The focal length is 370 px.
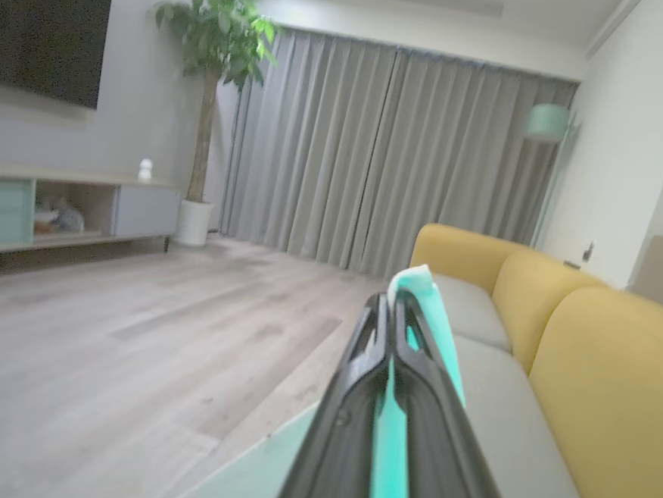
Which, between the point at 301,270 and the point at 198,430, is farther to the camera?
the point at 301,270

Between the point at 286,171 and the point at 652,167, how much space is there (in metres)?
2.938

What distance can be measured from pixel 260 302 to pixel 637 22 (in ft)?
8.922

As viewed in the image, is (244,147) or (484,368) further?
(244,147)

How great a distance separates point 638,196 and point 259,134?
3158 millimetres

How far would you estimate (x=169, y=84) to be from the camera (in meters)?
2.994

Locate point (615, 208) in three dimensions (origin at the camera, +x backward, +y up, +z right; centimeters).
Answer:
(-157.6, 19.8, 131.9)

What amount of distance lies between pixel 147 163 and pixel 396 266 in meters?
2.100

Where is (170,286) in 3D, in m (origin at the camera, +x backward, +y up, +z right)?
(-2.253, -0.220, -0.898)

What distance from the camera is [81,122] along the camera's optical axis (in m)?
2.462

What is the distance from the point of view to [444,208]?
130.26 inches

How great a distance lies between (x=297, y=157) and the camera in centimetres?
366.1

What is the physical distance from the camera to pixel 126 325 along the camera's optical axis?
66.67 inches

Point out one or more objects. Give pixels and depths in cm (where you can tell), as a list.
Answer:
- potted plant (213, 40): 292.3 cm
- cloth (425, 305)

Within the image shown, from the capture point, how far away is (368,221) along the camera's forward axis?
3518 mm

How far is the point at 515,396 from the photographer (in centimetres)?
91.3

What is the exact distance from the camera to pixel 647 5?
1.855m

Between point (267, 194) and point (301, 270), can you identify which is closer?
point (301, 270)
